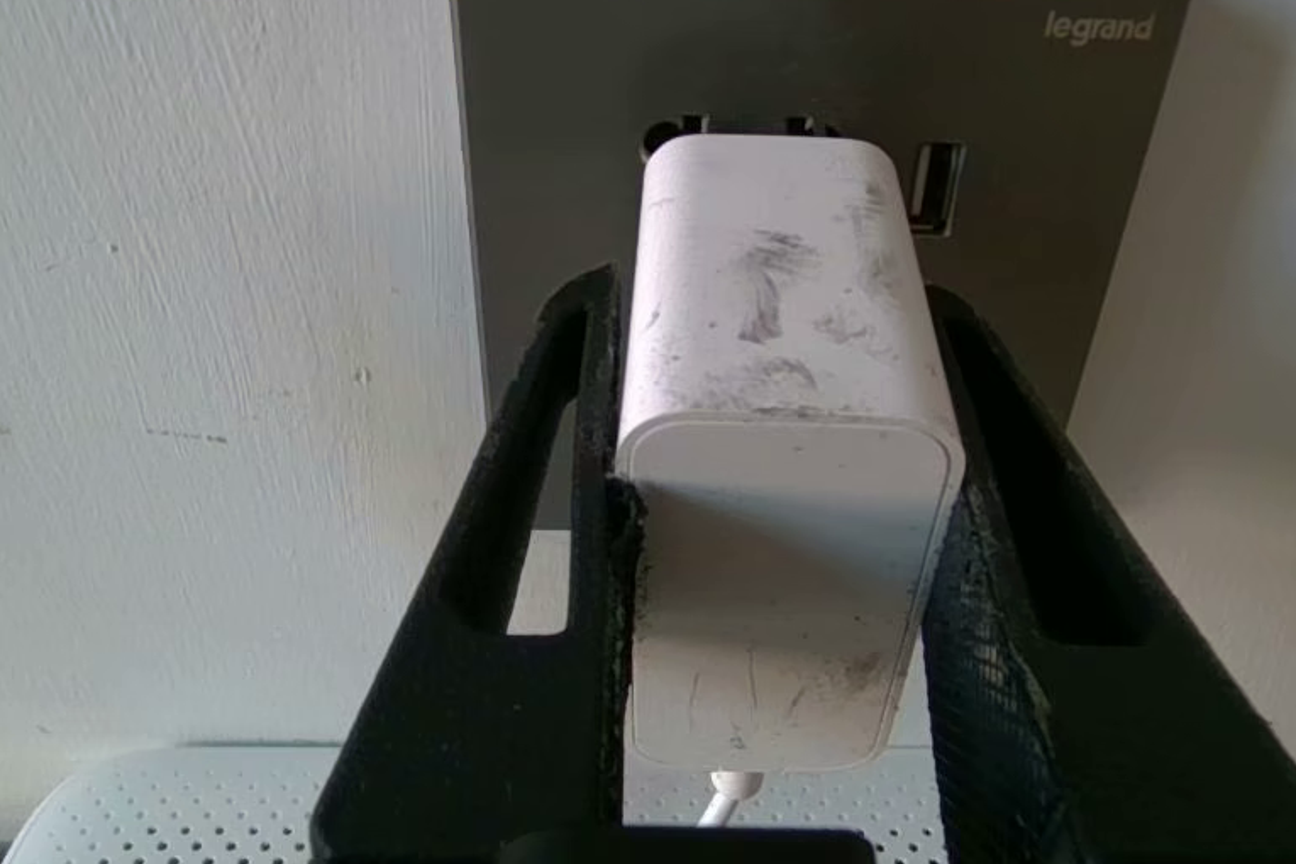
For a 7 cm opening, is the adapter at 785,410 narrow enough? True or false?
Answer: True
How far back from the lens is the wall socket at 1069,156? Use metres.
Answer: In this image, the depth of the wall socket at 1069,156 is roughly 0.141 m.
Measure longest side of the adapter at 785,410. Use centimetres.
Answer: Based on the photo, the length of the adapter at 785,410 is estimated at 7.1 cm.
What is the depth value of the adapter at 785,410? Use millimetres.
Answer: The adapter at 785,410 is at a depth of 94 mm.
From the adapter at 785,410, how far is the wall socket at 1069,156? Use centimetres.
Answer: In the real scene, the adapter at 785,410 and the wall socket at 1069,156 are separated by 7.0 cm, point to point.
